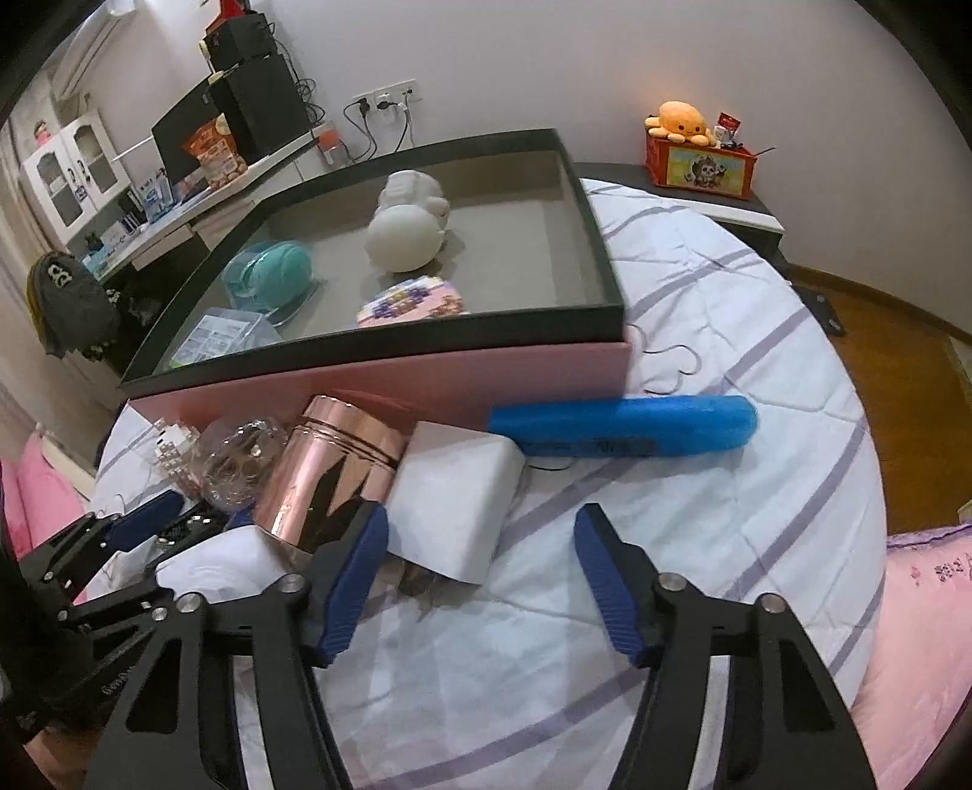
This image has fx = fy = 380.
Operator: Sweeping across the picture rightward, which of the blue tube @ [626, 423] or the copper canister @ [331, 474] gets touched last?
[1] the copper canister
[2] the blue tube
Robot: [2]
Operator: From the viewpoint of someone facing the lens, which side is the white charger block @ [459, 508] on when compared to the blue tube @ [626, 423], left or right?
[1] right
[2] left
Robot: [1]
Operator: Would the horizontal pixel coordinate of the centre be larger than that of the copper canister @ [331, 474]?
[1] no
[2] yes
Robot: [2]
